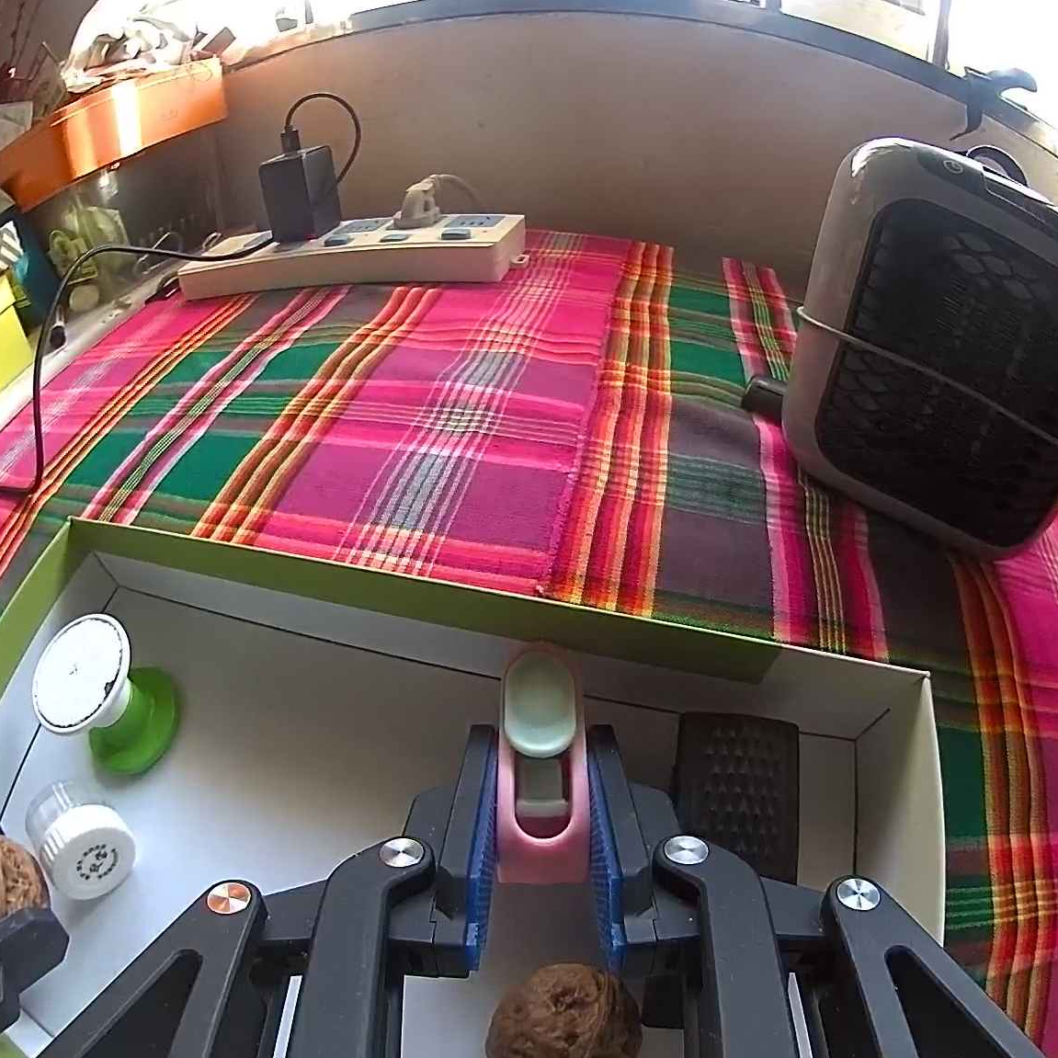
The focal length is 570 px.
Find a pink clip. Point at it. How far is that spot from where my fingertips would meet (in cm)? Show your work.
Where the fingertips would meet: at (538, 757), depth ≈ 12.9 cm
Pink clip: at (540, 849), depth ≈ 9.9 cm
Forward = object depth - fingertip depth = 9.9 - 12.9 = -3.0 cm
Right of the fingertips ≈ 0.0 cm
Down from the fingertips ≈ 1.0 cm
Straight-line distance = sqrt(forward^2 + right^2 + down^2) = sqrt((-3.0)^2 + 0.0^2 + 1.0^2) = 3.2 cm
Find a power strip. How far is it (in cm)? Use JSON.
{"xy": [470, 247], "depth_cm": 27.7}
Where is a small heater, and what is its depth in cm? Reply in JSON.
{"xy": [970, 326], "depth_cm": 11.3}
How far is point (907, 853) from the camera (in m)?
0.09
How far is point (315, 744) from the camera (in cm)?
13.0
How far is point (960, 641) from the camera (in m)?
0.15
